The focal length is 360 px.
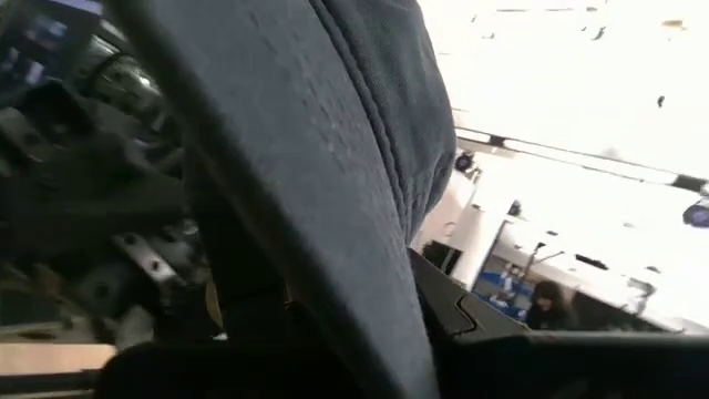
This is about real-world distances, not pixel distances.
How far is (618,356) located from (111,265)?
9.65 inches

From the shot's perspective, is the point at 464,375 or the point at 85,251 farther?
the point at 85,251

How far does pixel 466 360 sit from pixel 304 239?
2.9 centimetres

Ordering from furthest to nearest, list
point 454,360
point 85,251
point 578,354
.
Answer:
1. point 85,251
2. point 454,360
3. point 578,354

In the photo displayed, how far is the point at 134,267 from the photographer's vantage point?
212 millimetres

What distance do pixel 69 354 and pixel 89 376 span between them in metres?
0.077

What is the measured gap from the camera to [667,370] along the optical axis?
0.035 meters

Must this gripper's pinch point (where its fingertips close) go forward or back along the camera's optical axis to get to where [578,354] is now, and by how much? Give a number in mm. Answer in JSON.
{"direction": "back", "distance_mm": 74}

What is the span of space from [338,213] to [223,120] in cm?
2.3

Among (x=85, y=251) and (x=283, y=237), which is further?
(x=85, y=251)

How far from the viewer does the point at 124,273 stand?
0.689 ft

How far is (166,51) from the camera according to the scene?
0.046 m

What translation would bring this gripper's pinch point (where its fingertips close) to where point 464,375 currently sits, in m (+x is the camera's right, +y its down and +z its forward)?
(0.004, 0.007, -0.058)

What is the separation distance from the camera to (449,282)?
0.261ft

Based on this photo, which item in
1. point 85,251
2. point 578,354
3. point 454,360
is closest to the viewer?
point 578,354

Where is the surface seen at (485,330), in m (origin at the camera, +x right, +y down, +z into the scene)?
(0.021, 0.022, 0.059)

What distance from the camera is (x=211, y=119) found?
1.92 inches

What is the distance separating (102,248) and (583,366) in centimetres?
24.5

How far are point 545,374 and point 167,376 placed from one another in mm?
37

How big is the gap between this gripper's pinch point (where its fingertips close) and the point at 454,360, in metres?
0.055

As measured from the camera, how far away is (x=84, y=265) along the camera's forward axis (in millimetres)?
205

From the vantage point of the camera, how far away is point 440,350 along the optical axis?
0.197 feet

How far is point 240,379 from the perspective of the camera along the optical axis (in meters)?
0.035

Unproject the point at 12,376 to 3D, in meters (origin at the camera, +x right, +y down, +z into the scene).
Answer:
(-0.544, 0.274, 0.556)

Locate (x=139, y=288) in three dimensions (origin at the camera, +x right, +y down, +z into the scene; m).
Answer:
(-0.133, 0.053, 0.213)
